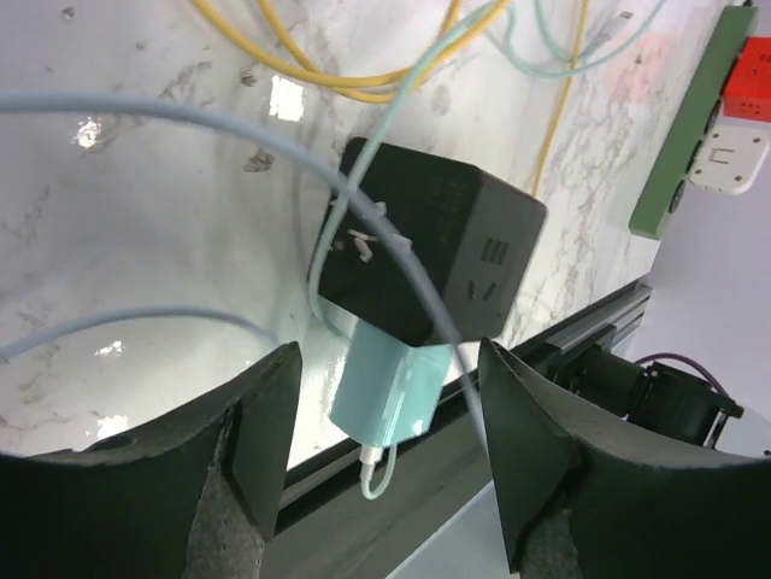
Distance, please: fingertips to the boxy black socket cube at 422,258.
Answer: 3 cm
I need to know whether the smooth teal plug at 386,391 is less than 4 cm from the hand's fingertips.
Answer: yes
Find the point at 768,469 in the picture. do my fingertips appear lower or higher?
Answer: higher
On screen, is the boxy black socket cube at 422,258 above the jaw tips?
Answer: yes
